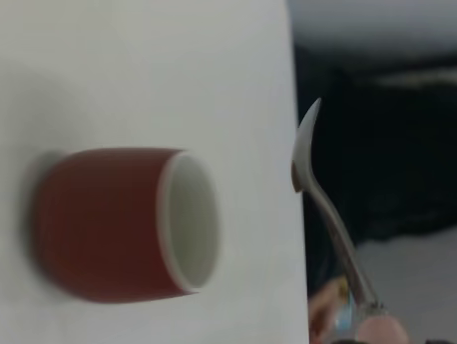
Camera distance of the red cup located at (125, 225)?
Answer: I'd estimate 31.2 cm.
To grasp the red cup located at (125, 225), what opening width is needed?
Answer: I'd say 10.9 cm.
